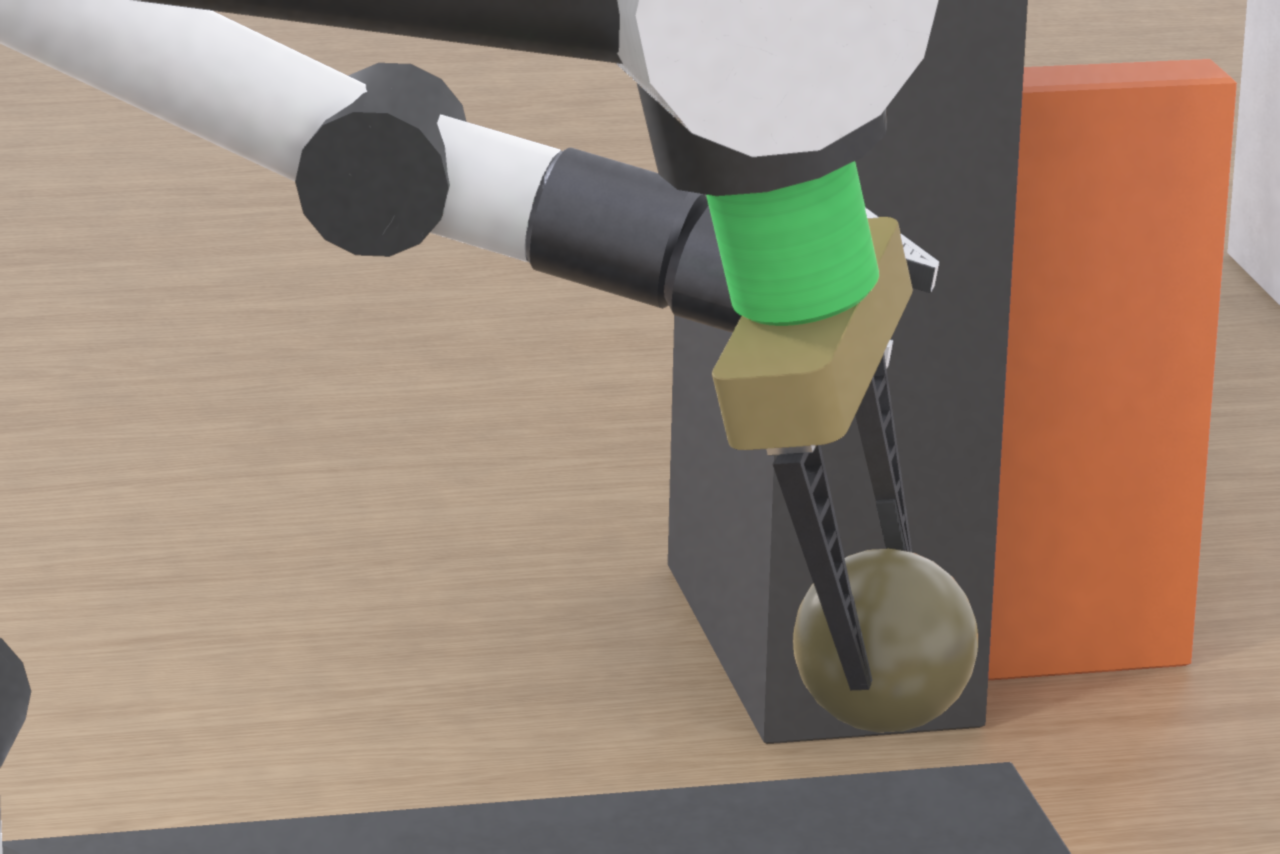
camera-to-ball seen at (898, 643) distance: 1.5 m
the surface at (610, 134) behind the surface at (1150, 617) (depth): 1.4 m
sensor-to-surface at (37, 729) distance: 3.6 m
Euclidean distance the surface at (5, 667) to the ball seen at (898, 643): 0.4 m
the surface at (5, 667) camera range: 1.8 m
